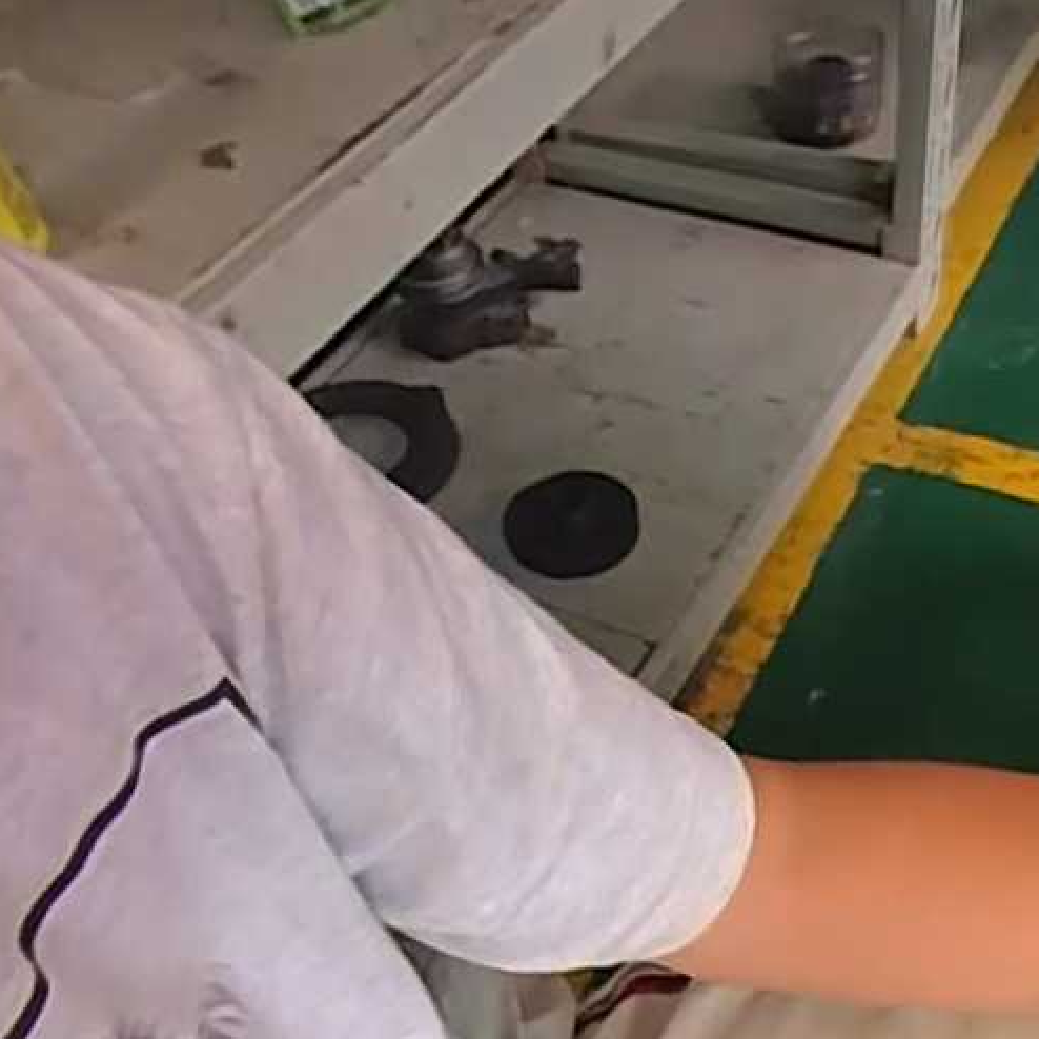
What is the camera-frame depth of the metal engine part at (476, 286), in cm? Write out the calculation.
Edges: (396, 291), (579, 291)
Real size across the view ≈ 21.9 cm
Apparent size = 579 − 396 = 183 px
Focal length ≈ 1310 px
Depth = focal length × real size / apparent size = 1310 × 21.9 / 183 = 156.8 cm
